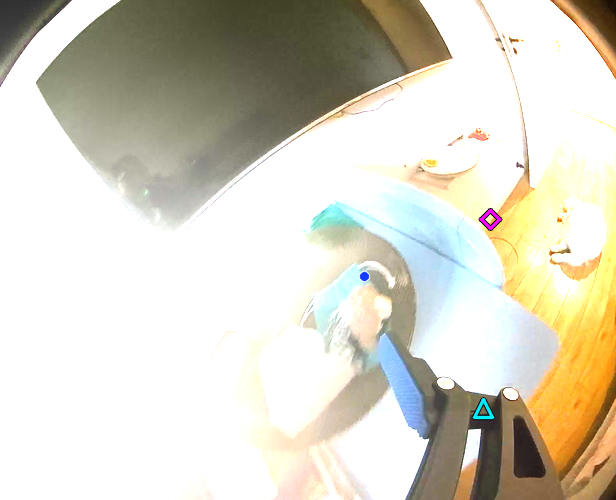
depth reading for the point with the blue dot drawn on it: 10.5 inches
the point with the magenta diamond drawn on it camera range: 39.6 inches
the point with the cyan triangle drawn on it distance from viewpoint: 2.2 inches
